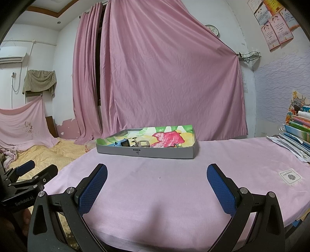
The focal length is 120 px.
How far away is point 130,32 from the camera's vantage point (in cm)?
110.3

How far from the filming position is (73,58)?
1.381 m

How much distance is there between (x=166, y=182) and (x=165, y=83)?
1.058 m

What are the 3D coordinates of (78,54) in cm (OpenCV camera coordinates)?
(-123.2, -115.5, 137.5)

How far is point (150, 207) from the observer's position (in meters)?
0.160

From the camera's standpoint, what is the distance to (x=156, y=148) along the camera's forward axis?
324mm

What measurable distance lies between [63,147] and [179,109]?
1763 millimetres

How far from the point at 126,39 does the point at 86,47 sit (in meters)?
0.662

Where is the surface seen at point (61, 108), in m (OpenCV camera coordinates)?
(-1.836, -0.357, 1.784)

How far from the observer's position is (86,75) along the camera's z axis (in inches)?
52.00

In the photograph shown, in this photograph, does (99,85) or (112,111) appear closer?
(112,111)

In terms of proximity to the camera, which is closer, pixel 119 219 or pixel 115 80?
pixel 119 219

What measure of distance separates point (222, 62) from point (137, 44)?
3.120 ft

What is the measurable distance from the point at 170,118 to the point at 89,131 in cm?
127.8

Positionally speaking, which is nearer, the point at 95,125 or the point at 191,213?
the point at 191,213

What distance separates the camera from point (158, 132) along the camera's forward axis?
0.568 metres

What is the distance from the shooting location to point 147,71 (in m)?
1.151

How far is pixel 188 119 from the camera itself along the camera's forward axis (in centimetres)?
113.1

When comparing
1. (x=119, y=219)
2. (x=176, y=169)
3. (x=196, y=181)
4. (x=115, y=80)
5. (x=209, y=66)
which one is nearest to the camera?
(x=119, y=219)

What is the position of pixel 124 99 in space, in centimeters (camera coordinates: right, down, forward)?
(-31.3, -27.0, 118.2)

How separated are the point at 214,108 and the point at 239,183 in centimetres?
101.5

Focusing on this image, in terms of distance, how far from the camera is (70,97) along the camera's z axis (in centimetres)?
164.2

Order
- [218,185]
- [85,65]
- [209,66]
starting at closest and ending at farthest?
[218,185] < [209,66] < [85,65]
